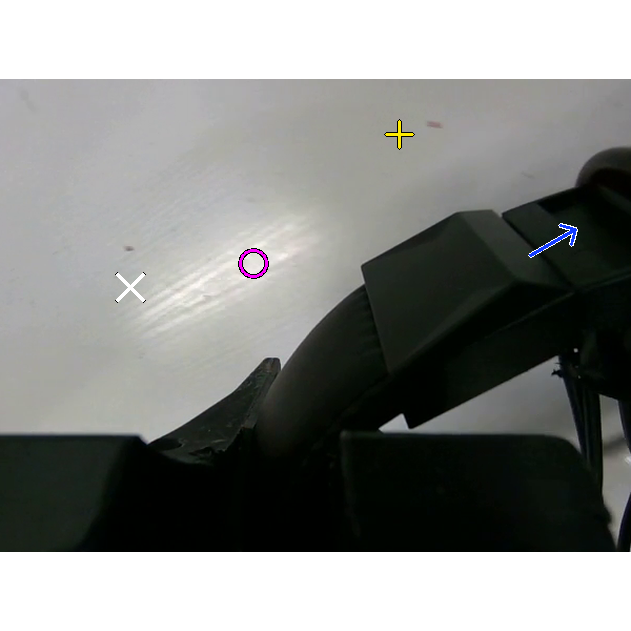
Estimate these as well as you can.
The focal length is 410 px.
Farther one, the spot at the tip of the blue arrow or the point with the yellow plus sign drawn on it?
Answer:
The point with the yellow plus sign drawn on it
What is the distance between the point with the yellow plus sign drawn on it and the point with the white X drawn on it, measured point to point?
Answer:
203 mm
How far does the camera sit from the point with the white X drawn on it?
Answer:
284 mm
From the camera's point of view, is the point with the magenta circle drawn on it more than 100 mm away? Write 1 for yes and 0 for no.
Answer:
1
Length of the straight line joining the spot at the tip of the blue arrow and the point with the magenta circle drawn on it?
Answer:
226 mm
